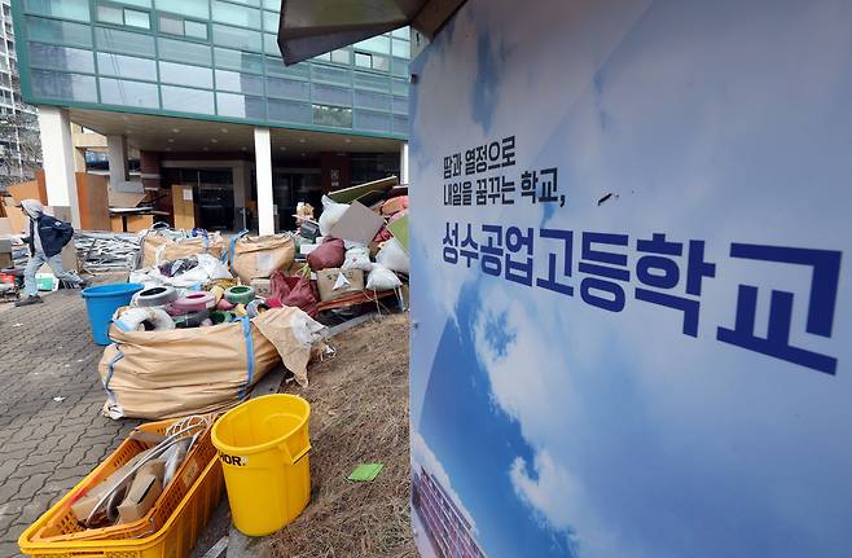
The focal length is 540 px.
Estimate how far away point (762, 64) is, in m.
1.026
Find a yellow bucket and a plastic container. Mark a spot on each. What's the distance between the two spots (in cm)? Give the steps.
Yellow bucket: at (266, 461), depth ≈ 209.7 cm
Plastic container: at (154, 517), depth ≈ 202.1 cm
Offset in the image plane ≈ 43.2 cm
Depth offset = 209.7 - 202.1 = 7.6 cm
Distance = √(offset in the image plane² + depth offset²) = √(43.2² + 7.6²) = 43.9 cm
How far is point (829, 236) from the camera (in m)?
0.980
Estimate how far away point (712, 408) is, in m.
1.088
